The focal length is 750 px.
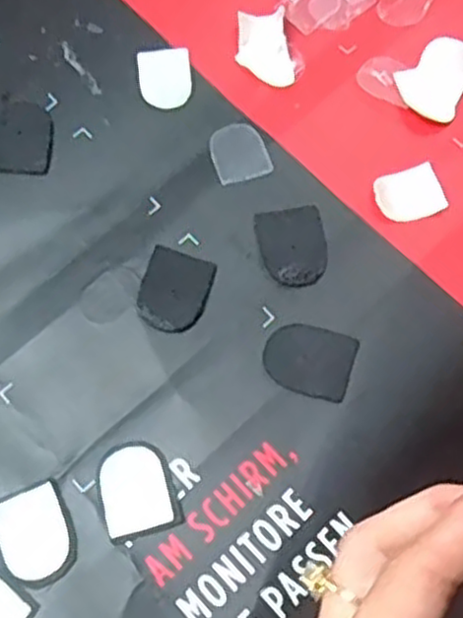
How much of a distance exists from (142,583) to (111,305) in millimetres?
107

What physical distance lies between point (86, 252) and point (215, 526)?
0.12 m

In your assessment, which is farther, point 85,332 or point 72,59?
point 72,59

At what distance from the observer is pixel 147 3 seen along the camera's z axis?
356 millimetres

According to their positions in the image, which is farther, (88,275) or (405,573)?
(88,275)

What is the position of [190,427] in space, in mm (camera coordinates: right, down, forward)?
(-16, 46, 289)

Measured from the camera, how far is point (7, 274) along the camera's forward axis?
0.31m

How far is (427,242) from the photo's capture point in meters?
0.31

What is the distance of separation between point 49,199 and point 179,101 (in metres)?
0.07

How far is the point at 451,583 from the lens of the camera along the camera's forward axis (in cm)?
17.7

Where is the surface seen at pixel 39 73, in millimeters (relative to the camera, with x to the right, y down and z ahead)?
(-88, -108, 342)

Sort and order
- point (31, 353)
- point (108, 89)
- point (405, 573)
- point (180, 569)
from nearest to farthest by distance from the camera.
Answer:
point (405, 573), point (180, 569), point (31, 353), point (108, 89)

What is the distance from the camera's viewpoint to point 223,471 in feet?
0.93

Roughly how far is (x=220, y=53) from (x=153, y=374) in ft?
0.51

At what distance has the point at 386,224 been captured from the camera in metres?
0.32

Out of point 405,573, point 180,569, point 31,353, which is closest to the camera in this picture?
point 405,573

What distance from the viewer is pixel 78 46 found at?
0.35 m

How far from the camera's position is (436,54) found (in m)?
0.34

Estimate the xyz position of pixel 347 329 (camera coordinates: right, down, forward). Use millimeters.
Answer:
(47, 8, 299)

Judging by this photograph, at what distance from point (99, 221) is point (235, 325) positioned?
0.246 feet

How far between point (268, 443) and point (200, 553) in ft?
0.15

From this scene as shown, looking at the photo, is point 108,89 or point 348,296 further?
point 108,89

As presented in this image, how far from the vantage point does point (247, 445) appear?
287 mm
